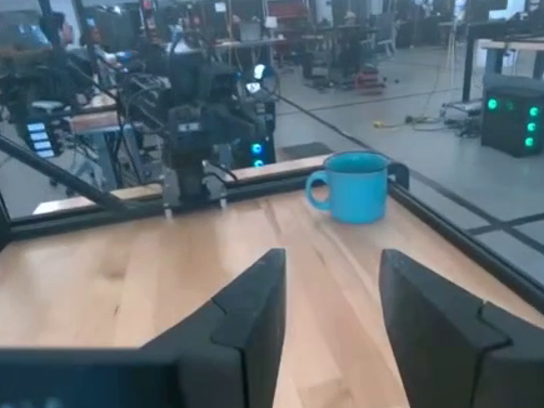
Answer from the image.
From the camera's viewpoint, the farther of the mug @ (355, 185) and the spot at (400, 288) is the mug @ (355, 185).
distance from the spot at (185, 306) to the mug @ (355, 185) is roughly 12.5 inches
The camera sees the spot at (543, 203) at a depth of 99.0 inches.
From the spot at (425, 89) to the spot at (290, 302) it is 201.3 inches.
